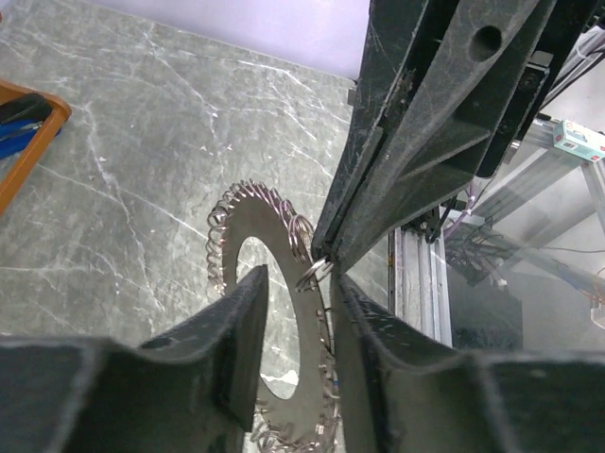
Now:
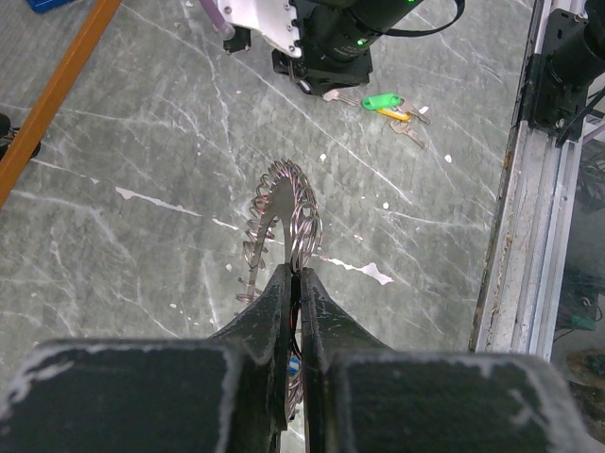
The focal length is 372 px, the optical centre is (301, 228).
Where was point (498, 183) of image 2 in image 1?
[387, 280]
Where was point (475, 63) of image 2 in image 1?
hidden
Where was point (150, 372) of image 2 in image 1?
on the gripper
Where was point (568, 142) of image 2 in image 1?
[433, 238]
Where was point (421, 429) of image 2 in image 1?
on the gripper
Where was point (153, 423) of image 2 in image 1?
on the gripper
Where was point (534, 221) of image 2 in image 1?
[421, 307]
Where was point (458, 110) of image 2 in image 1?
hidden
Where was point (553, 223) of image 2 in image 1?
[436, 306]
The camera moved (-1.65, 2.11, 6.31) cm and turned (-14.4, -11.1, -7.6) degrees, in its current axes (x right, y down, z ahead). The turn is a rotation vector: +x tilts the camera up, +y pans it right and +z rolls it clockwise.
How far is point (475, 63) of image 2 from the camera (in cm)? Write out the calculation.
Same point in image 1: hidden, so can't triangulate
Estimated depth ≈ 50.2 cm
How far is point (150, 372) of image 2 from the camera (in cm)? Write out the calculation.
Same point in image 1: it moves with the camera, so can't triangulate
Estimated depth ≈ 3.3 cm
